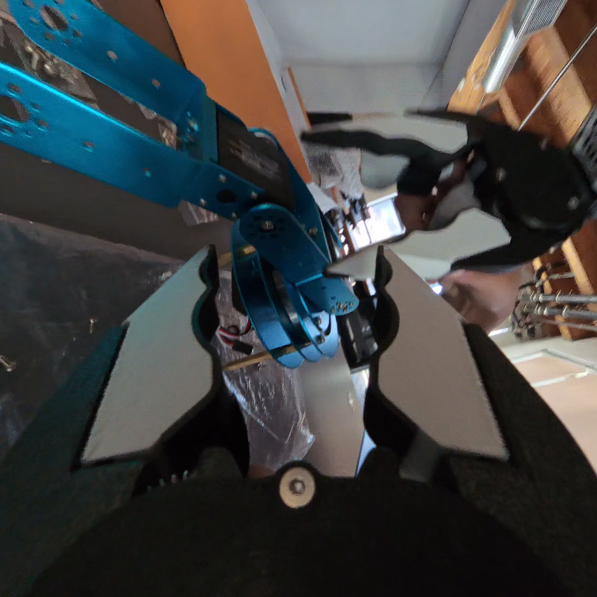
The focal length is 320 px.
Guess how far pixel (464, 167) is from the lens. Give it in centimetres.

Depth: 20.6 cm.

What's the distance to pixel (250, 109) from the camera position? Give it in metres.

The depth is 0.327 m.

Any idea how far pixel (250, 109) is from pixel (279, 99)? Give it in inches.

It comes to 1.3 in.

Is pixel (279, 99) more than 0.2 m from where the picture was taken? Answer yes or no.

Yes.

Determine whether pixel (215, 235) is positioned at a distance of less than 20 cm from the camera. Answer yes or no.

No.

